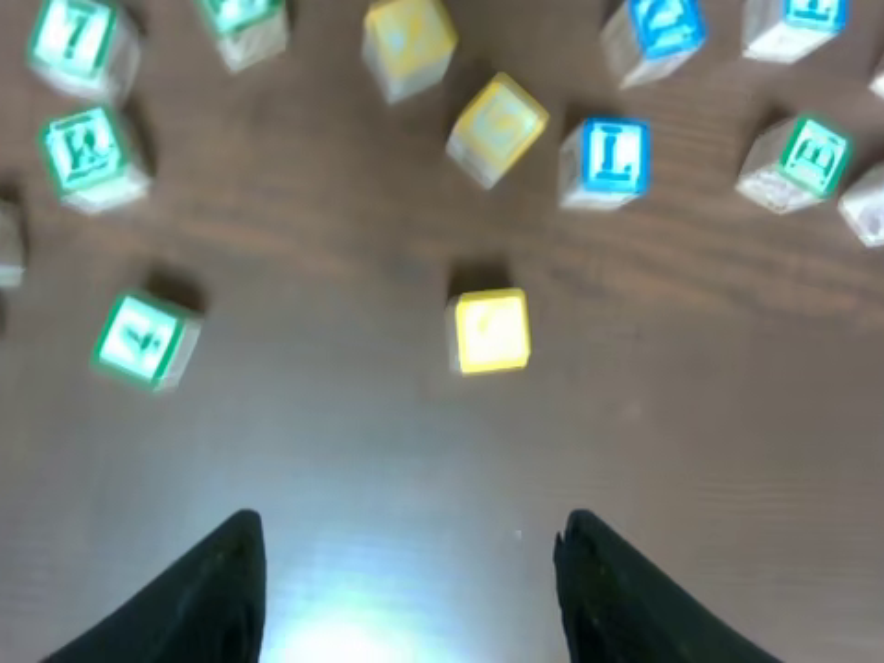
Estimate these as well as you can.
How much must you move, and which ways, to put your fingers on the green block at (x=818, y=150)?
Go 7.4 inches right, 1.1 inches up and 8.3 inches forward.

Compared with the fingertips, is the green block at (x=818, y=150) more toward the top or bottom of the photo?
The green block at (x=818, y=150) is closer to the top edge than the fingertips.

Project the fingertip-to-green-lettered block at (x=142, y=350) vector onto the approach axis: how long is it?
Close to 5.6 inches.

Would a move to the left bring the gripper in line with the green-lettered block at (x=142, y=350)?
yes

